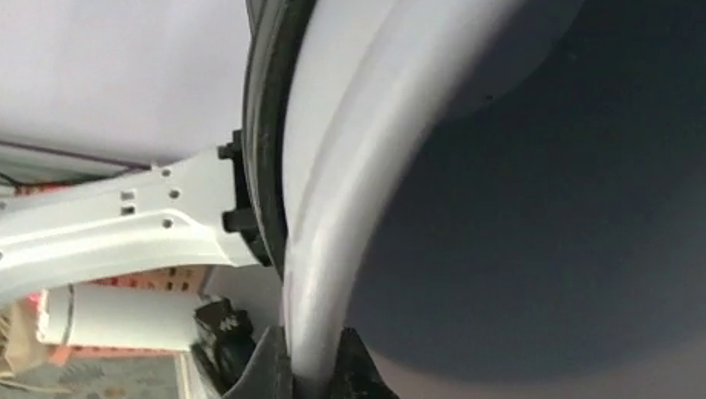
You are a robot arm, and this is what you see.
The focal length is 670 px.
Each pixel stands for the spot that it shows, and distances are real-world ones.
the spot at pixel (16, 217) to the spot at pixel (614, 395) straight line: 35 cm
depth of the spot at pixel (126, 393): 221 cm
true distance the spot at pixel (109, 342) to the spot at pixel (129, 364): 170 cm
